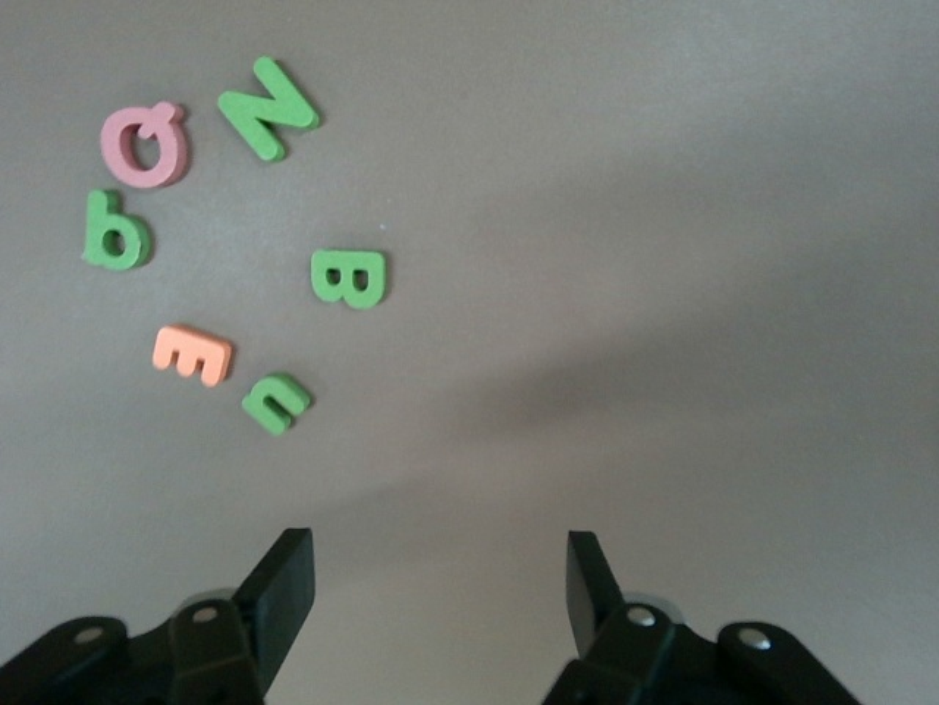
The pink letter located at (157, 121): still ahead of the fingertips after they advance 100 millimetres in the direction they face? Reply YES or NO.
NO.
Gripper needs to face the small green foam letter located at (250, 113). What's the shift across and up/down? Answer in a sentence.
The alignment correction needed for the small green foam letter located at (250, 113) in the gripper's frame is 82 millimetres left and 156 millimetres up.
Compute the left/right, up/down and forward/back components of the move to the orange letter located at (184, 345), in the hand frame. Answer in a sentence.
Expressed in the hand's own frame, the displacement to the orange letter located at (184, 345) is 122 millimetres left, 60 millimetres up and 99 millimetres forward.
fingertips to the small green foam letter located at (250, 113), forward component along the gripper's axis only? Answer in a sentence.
The along-axis distance from the fingertips to the small green foam letter located at (250, 113) works out to 82 millimetres.
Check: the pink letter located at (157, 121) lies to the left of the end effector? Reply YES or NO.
YES.
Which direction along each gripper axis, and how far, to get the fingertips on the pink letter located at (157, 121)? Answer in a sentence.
The fingertips will meet the pink letter located at (157, 121) after a gripper-frame move of 121 millimetres left, 154 millimetres up and 83 millimetres forward.
